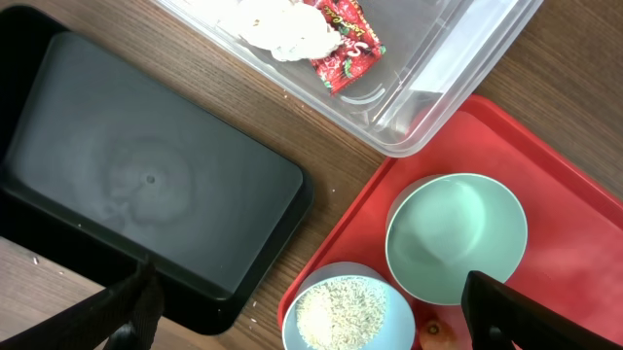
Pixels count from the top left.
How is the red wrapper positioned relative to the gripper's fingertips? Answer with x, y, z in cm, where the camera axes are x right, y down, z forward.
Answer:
2.5, -12.2, 16.3
